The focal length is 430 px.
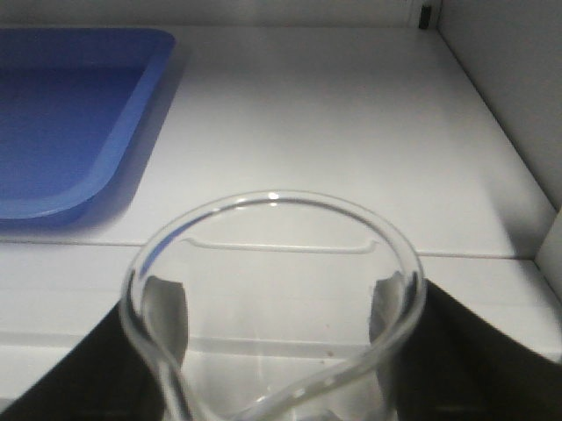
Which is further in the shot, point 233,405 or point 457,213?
point 457,213

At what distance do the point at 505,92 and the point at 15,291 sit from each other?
1.150 feet

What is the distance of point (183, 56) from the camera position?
1.448 feet

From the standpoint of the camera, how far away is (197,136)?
0.328m

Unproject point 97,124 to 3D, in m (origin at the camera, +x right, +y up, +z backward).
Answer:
(-0.137, 0.054, -0.328)

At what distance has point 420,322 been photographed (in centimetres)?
9.0

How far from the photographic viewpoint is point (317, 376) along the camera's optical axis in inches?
7.10

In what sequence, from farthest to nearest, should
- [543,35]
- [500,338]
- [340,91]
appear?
[340,91]
[543,35]
[500,338]

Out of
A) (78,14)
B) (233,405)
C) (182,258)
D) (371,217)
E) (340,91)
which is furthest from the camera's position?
(78,14)

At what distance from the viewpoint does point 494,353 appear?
7.4 centimetres

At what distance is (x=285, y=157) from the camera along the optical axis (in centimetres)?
30.9

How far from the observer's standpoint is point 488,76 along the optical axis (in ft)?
1.210

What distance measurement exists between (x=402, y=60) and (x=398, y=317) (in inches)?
15.42

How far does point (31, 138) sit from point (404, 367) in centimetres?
31.4

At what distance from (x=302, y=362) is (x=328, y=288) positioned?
0.041 meters

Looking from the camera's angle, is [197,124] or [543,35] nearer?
[543,35]

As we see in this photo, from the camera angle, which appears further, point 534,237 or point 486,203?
point 486,203

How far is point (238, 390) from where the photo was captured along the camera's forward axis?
18.0cm

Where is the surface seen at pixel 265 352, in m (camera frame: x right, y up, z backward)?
(-0.006, -0.068, -0.189)

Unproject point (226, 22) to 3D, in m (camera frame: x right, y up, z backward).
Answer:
(-0.064, 0.208, -0.523)

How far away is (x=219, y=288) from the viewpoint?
0.223m

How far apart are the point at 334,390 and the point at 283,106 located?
0.301 m

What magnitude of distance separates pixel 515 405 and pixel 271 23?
520 millimetres
